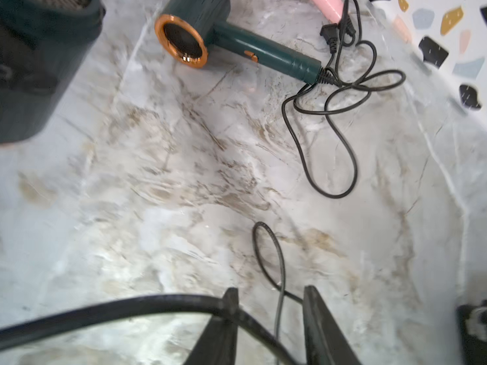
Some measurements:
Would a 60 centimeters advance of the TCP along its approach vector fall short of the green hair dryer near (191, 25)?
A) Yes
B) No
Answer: B)
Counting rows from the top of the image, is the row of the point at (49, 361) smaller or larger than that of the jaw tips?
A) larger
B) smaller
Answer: A)
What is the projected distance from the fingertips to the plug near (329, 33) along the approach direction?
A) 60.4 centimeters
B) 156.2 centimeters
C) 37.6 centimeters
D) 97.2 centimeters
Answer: C)
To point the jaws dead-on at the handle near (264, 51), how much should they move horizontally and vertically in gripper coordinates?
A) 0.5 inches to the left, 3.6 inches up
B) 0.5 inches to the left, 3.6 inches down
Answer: A)
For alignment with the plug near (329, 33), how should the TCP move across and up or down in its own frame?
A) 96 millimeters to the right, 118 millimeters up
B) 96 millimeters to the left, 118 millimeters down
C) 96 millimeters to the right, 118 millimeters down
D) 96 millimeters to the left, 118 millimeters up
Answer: A)
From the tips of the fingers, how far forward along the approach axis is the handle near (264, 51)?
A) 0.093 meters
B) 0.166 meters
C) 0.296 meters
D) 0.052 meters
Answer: C)
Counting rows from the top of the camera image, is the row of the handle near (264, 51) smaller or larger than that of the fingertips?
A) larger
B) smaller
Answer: B)
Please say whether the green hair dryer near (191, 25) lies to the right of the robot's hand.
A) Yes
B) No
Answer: B)
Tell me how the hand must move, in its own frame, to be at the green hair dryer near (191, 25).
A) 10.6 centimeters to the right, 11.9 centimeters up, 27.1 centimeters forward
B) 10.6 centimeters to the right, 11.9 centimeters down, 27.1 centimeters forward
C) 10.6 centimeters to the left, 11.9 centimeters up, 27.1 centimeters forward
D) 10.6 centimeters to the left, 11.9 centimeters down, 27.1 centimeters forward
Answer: C)
